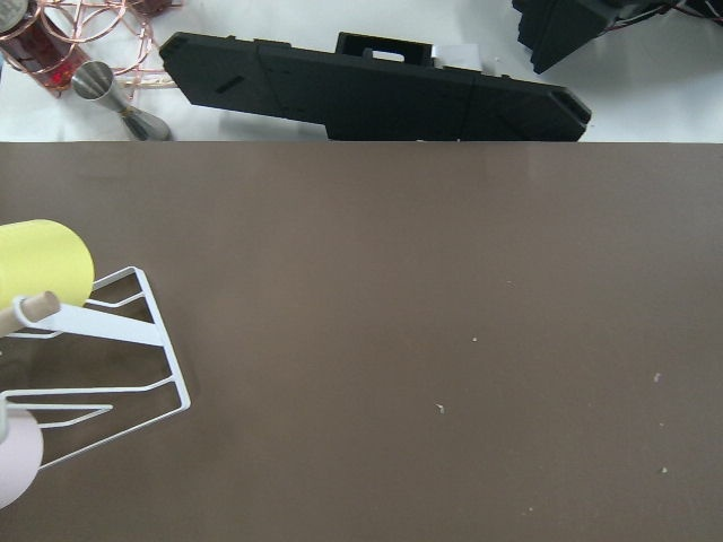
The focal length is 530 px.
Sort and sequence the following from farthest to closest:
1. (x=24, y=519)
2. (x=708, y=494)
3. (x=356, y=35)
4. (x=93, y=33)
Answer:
(x=93, y=33) → (x=356, y=35) → (x=24, y=519) → (x=708, y=494)

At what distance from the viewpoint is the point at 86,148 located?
491 mm

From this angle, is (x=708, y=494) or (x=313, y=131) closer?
(x=708, y=494)

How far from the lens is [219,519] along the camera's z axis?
16.59 inches

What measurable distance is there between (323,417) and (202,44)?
1.094 feet

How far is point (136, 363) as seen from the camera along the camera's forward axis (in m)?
0.45

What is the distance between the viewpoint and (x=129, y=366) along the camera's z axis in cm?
45.0

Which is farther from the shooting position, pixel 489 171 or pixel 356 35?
pixel 356 35

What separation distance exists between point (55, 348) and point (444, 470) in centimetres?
34.7

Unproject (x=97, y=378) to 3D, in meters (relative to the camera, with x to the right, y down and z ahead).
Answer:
(-0.227, 0.090, 0.450)

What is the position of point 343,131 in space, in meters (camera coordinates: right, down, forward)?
(-0.019, -0.150, 0.553)

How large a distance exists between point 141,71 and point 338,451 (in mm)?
485

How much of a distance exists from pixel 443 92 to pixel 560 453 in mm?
312

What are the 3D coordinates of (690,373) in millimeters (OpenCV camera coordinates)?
(265, 80, 422)

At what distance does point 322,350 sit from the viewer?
0.44m

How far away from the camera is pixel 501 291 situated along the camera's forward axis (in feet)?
1.46

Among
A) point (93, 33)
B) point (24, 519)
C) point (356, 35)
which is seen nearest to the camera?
point (24, 519)

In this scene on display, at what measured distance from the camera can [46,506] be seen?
432 millimetres

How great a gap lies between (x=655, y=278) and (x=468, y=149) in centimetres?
19.2

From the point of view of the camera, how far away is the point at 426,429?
42.6cm

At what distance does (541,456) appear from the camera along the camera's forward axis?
417 mm

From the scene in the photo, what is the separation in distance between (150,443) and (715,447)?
0.45m
